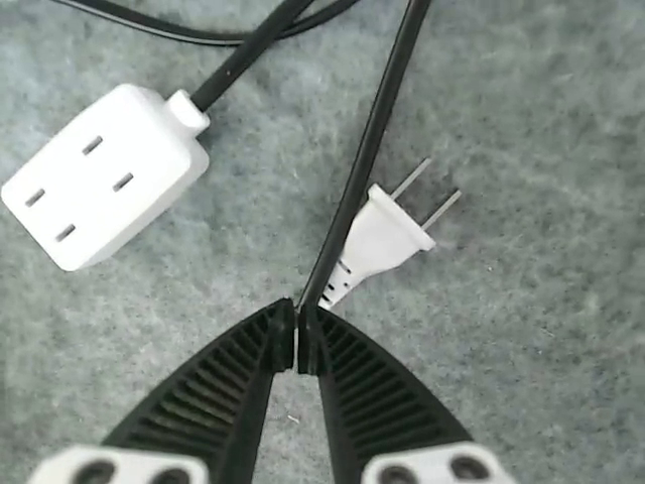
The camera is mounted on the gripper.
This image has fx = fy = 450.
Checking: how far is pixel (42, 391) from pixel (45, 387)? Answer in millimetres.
2
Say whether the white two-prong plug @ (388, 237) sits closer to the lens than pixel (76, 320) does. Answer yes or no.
Yes.
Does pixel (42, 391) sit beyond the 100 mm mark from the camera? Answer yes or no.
Yes.
